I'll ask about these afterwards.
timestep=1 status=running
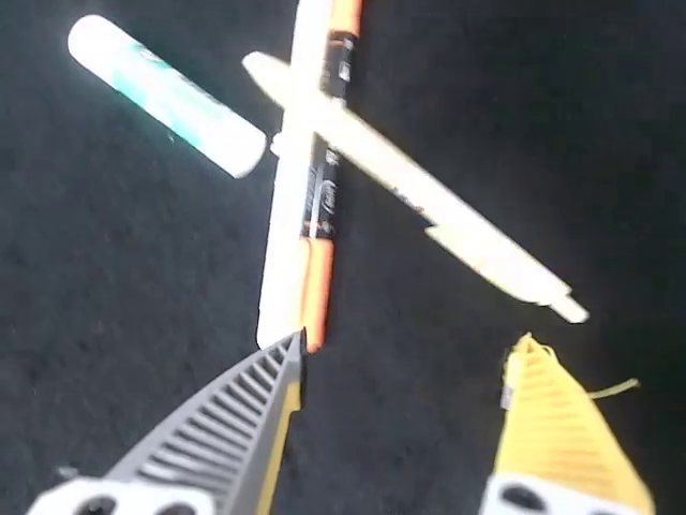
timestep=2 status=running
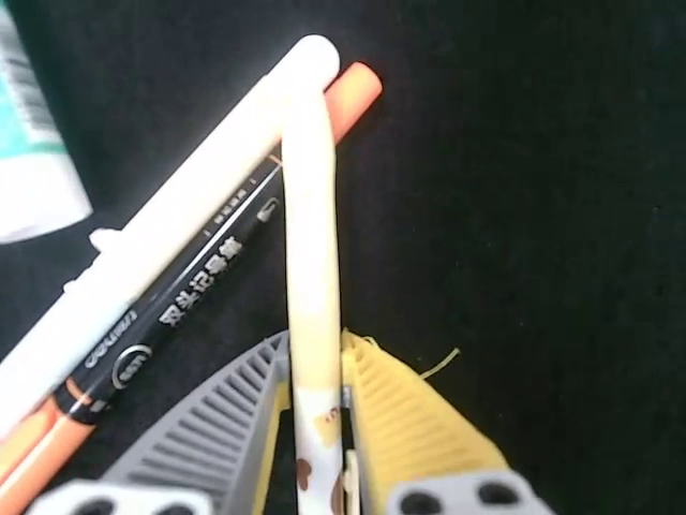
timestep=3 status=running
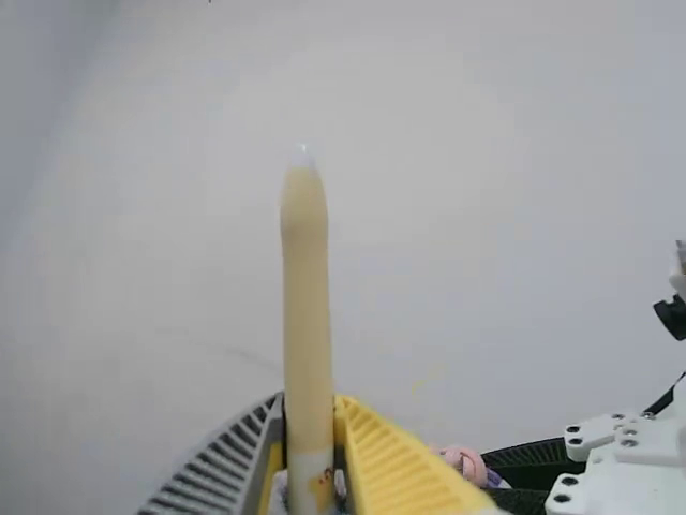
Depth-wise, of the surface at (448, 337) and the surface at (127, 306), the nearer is the surface at (448, 337).
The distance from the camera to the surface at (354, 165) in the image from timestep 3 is 575 mm.
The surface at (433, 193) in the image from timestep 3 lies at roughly 555 mm from the camera.
